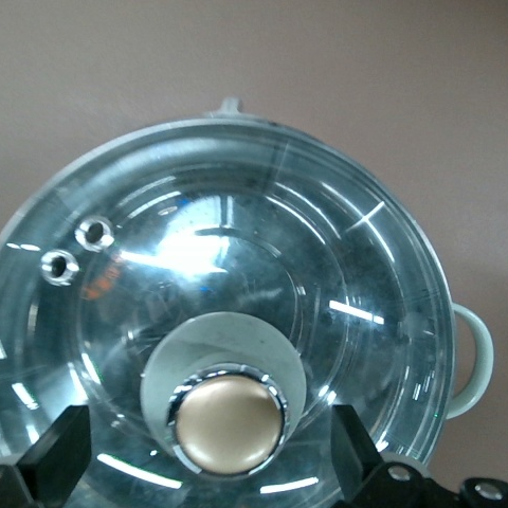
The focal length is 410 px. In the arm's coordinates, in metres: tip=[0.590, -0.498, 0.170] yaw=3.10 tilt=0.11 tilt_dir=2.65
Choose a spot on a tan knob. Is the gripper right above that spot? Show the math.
Tan knob: pixel (225, 422)
Spot straight below the gripper: (211, 413)
Gap right in the picture: about 0.005 m
Gap up in the picture: about 0.004 m
Picture right, in the arm's axes = (cos(yaw), sin(yaw)) = (cos(3.10), sin(3.10)) = (-0.999, 0.042)
Picture up, in the arm's axes = (-sin(yaw), cos(yaw)) = (-0.042, -0.999)
Move = gap right * picture right + gap up * picture up = 0.005 * (-0.999, 0.042) + 0.004 * (-0.042, -0.999) = (-0.005, -0.004) m
Goal = tip + move = (0.590, -0.498) + (-0.005, -0.004) = (0.585, -0.502) m
Distance to move = sqrt((-0.005)^2 + (-0.004)^2) = 0.006 m
Lined up (within 0.02 m)? 0.006 < 0.02, so yes
